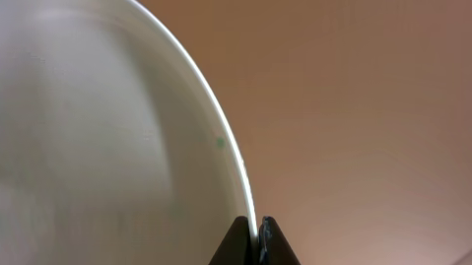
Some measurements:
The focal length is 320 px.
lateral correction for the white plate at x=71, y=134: left
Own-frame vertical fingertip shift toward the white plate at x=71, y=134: up
